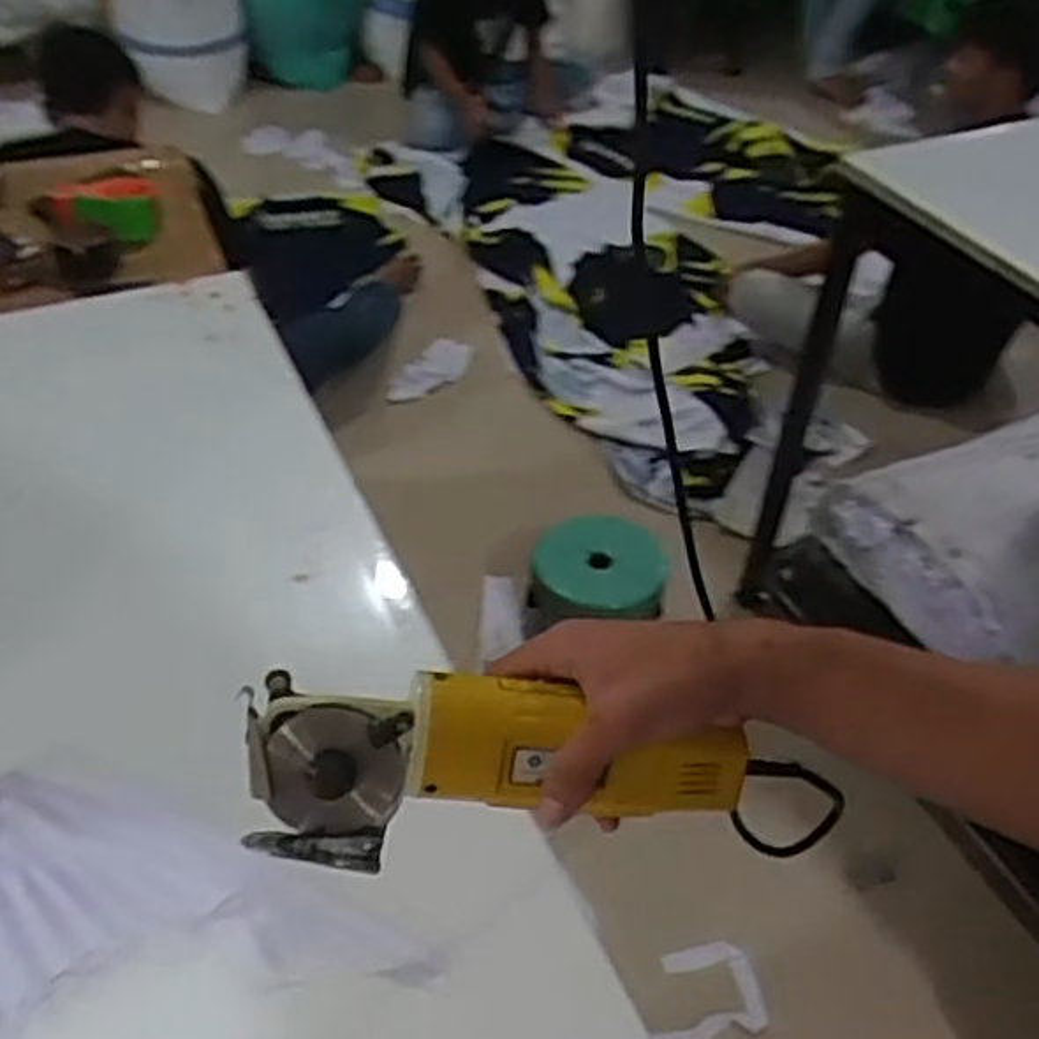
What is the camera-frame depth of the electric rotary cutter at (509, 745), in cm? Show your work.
Edge pixels: (248, 791), (839, 791)
Real size across the line of sight ~ 29.1 cm
Size in the image = 839 - 248 = 591 px
Focal length ~ 1060 px
Depth = focal length * real size / size in the image = 1060 * 29.1 / 591 = 52.2 cm
